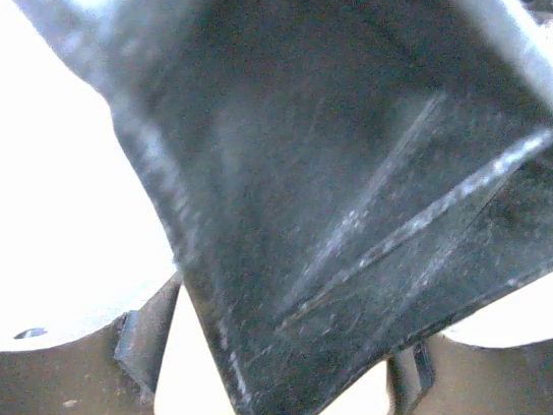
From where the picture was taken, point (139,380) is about 8.4 cm away.
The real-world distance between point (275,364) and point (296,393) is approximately 0.8 cm.
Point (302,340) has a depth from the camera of 6.7 cm.
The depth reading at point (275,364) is 6.7 cm.
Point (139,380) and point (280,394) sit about 3.3 cm from each other.
